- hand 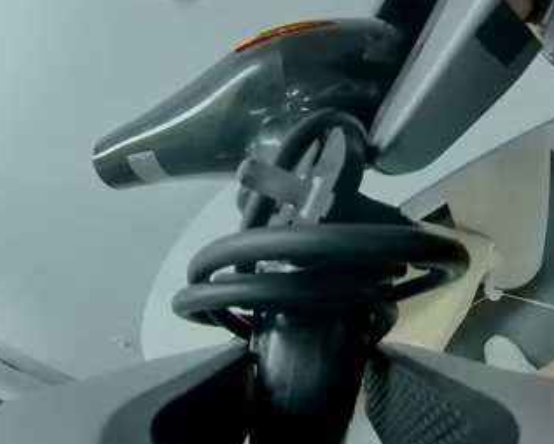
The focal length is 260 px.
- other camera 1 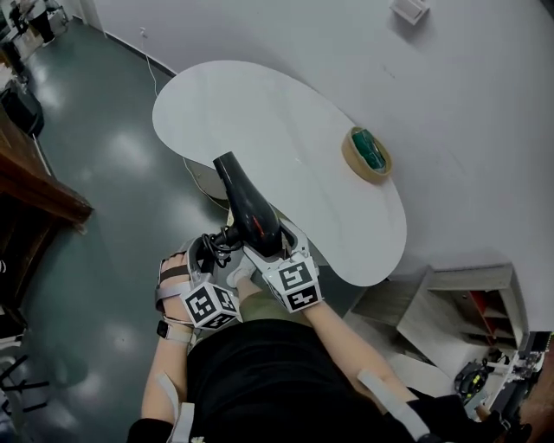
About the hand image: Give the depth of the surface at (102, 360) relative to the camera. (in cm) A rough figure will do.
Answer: around 175 cm
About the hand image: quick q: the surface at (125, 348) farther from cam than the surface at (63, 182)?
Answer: yes
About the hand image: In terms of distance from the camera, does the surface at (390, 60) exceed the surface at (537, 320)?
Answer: no
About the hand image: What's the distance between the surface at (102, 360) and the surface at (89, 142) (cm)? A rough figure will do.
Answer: around 181 cm
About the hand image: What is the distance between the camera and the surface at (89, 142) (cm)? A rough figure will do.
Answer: around 78 cm
